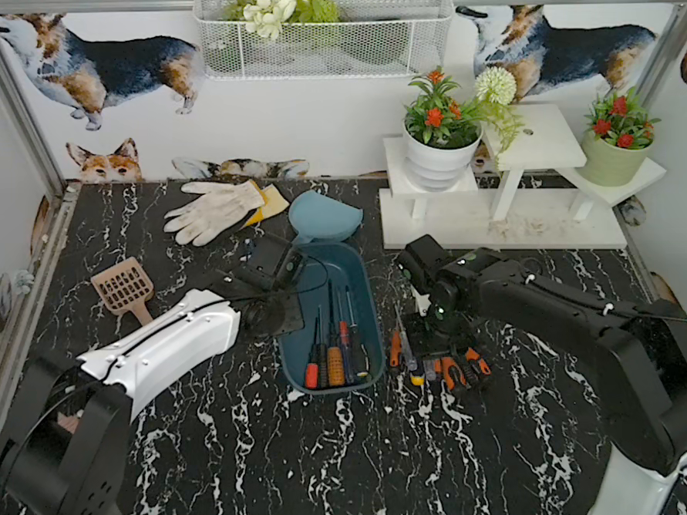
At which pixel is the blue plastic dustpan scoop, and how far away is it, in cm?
(314, 217), 117.8 cm
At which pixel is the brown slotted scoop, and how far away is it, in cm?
(126, 286), 107.2 cm
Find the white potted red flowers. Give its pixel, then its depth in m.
(440, 131), 0.889 m
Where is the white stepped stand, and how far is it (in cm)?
(528, 186), 123.4 cm
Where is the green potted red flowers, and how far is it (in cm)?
(621, 131), 93.3 cm
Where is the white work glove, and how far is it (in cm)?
(217, 207), 117.0 cm
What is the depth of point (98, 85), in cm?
109.3
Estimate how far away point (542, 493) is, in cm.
83.3
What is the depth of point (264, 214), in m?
1.174
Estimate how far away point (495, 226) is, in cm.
114.3
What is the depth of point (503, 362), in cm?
97.0
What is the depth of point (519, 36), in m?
1.038
